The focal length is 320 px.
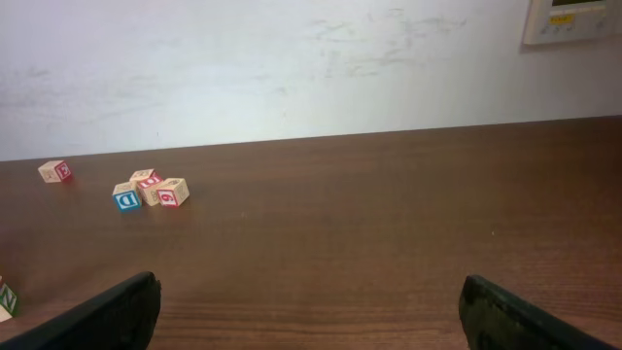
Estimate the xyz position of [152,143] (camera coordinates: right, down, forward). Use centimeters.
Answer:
(-32.4, -6.4, 65.2)

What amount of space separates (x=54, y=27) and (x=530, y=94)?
0.859 meters

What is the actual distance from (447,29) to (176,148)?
21.70 inches

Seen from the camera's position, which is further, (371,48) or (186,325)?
(371,48)

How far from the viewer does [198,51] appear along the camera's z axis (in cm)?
55.9

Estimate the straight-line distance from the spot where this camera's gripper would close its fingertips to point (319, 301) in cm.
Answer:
21.3

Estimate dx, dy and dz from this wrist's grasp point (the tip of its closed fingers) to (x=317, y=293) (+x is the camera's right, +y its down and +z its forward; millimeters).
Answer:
(9, 78, 205)

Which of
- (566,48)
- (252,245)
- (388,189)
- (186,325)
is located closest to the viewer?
(186,325)

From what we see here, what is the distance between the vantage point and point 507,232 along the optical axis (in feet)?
1.126

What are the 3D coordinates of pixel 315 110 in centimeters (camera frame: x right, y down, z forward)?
(1.4, -12.2, 60.2)

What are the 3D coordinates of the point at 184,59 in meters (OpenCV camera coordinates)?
(-0.224, -0.207, 0.568)

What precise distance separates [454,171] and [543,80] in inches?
10.82

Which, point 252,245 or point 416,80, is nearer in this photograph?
point 252,245

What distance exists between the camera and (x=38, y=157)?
0.680 meters

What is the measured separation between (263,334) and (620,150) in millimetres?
573

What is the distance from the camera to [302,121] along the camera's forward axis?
615 mm

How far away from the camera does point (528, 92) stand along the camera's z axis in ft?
1.861

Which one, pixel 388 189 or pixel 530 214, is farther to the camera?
pixel 388 189

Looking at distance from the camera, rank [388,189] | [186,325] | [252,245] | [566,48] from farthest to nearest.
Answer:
[566,48]
[388,189]
[252,245]
[186,325]

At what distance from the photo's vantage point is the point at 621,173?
41.8 cm

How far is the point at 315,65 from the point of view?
0.562m

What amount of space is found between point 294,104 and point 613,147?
1.689ft

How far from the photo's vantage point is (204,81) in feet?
1.918

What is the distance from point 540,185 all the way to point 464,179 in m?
0.093

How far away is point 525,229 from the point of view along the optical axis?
1.132 ft

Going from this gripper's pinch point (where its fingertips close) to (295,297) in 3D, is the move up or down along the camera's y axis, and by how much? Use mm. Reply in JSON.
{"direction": "down", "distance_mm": 81}

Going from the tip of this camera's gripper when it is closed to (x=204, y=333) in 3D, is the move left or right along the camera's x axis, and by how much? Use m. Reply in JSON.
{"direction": "left", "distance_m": 0.090}
